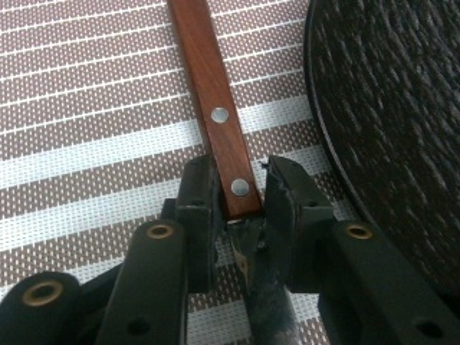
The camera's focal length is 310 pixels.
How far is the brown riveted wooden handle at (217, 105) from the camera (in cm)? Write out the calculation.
Actual size ≈ 1.3 cm
Endpoints: (197, 111), (233, 101)
Size in pixels = √((233 − 197)² + (111 − 101)²) = 37 px
Depth = focal length × actual size ÷ size in pixels = 310 × 1.3 ÷ 37 = 10.9 cm
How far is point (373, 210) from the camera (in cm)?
8.8
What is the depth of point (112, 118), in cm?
12.1
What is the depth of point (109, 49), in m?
0.13
